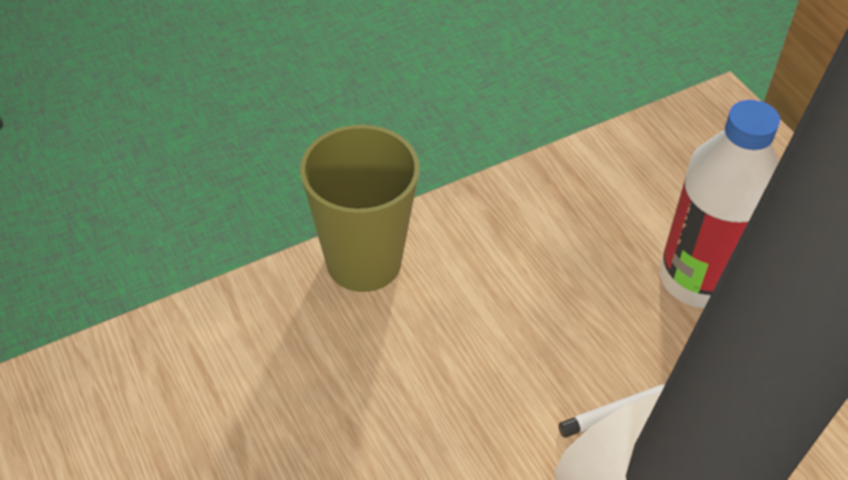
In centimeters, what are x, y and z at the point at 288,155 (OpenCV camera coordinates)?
(-24.2, -15.1, 199.9)

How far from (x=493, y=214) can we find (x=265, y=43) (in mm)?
1458

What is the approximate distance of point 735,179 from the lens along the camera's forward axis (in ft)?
2.235

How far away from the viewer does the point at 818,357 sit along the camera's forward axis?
41.5cm

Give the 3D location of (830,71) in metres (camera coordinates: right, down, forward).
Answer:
(0.134, -0.055, 0.368)

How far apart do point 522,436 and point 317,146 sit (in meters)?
0.228

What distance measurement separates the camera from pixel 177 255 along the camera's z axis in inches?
72.92

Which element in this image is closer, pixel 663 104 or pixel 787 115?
pixel 663 104

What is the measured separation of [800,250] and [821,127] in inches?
1.82

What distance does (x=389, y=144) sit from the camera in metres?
0.740

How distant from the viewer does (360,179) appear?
30.25 inches

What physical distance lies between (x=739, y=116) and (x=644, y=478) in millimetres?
250

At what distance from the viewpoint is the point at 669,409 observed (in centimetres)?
49.4

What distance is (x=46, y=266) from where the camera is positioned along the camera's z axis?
183.4cm

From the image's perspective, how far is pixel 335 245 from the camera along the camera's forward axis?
2.401ft

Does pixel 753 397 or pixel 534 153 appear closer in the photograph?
pixel 753 397

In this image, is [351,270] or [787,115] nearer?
[351,270]

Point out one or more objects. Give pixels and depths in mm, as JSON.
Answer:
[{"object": "bottle", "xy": [718, 201], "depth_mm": 690}]
